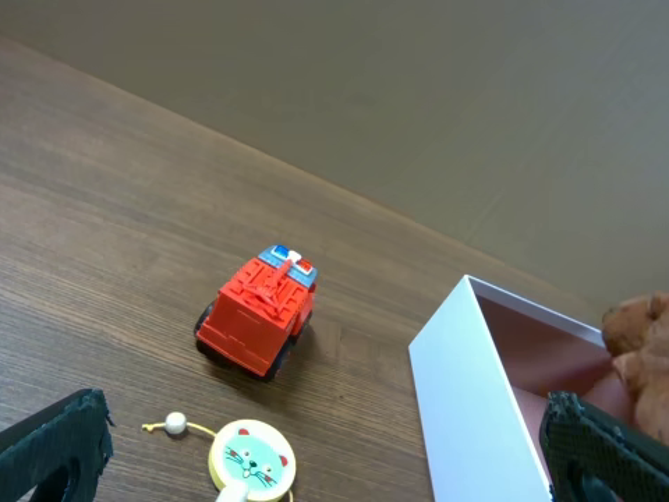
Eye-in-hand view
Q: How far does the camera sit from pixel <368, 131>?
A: Approximately 58.6 centimetres
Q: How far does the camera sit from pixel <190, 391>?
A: Approximately 27.8 centimetres
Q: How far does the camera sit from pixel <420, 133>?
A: Approximately 58.4 centimetres
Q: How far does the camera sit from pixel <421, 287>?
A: Approximately 50.9 centimetres
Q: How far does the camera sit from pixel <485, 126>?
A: Approximately 57.5 centimetres
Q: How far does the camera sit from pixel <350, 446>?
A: Approximately 30.0 centimetres
